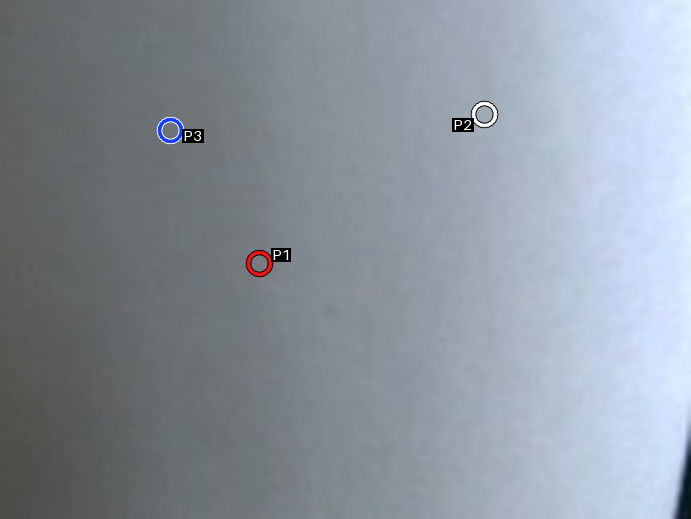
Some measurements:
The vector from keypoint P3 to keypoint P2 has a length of 1.6 centimetres.
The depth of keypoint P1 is 4.7 centimetres.
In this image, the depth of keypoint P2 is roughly 4.9 centimetres.
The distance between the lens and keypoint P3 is 4.4 centimetres.
